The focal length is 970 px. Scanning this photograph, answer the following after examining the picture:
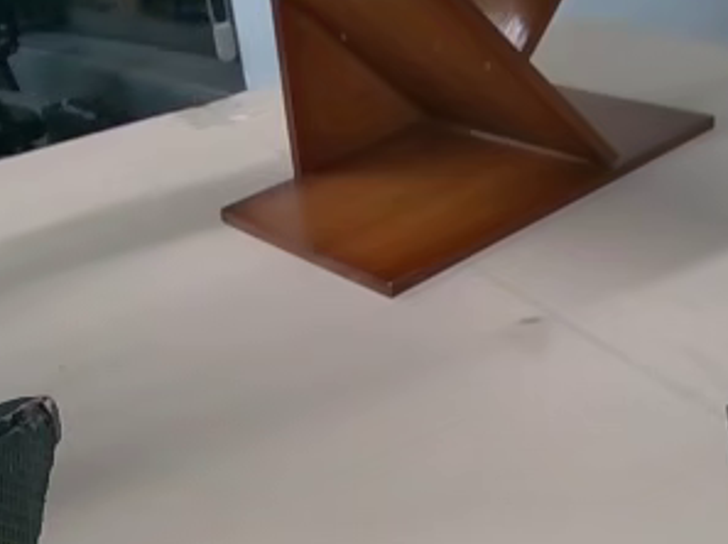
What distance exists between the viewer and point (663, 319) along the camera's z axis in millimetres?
460

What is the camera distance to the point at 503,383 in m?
0.428

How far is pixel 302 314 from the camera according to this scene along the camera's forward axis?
502 mm

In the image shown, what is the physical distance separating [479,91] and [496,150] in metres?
0.056

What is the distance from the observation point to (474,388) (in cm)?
42.8

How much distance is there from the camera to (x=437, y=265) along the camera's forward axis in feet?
1.721

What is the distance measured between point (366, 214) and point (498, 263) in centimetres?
9.9

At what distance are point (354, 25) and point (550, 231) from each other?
17.8cm

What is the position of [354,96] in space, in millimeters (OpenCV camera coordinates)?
(-8, -120, 669)

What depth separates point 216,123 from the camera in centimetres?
80.1

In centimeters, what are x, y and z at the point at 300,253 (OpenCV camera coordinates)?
(-3.8, -1.0, 55.9)

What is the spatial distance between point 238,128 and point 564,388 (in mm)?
443

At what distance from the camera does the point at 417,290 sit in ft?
1.678

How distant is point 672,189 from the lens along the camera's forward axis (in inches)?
23.03

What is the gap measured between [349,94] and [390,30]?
0.090 meters

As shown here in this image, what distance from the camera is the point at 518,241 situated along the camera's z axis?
54.7 cm

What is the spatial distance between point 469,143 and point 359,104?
81 millimetres

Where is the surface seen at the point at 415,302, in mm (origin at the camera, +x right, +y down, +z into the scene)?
(26, 17, 501)
